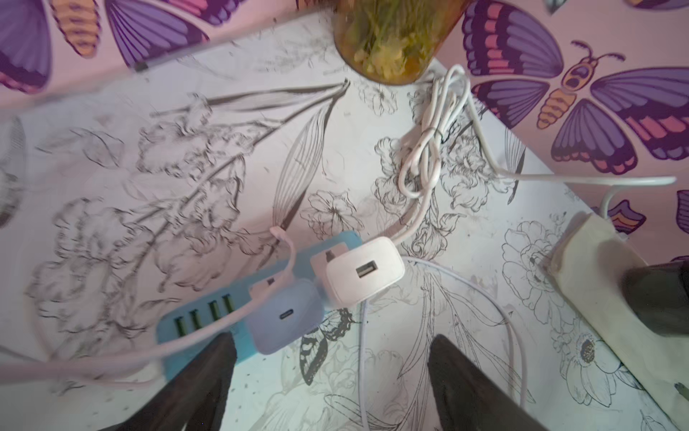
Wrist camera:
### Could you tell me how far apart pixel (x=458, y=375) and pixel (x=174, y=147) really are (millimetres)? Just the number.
272

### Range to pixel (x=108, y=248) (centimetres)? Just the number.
19

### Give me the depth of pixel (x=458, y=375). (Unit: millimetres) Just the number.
73

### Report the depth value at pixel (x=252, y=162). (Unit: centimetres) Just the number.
25

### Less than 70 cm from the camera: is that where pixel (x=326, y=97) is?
Yep.

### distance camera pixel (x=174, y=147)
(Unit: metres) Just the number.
0.23

